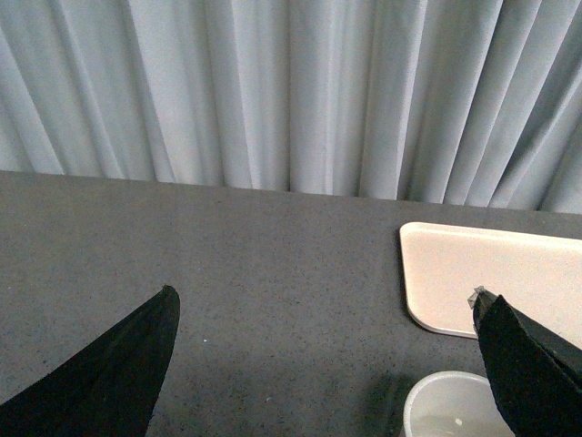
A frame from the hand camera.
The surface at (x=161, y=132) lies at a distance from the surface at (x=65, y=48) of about 197 mm.
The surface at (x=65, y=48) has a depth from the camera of 592 mm.
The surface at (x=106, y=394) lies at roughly 68 mm from the camera.
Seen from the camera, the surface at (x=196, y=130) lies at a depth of 679 mm.
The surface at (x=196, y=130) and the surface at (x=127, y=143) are 145 mm apart.
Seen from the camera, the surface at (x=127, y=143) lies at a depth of 704 mm.
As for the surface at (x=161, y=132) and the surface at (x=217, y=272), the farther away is the surface at (x=161, y=132).
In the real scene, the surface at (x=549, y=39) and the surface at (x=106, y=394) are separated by 617 mm, point to point.
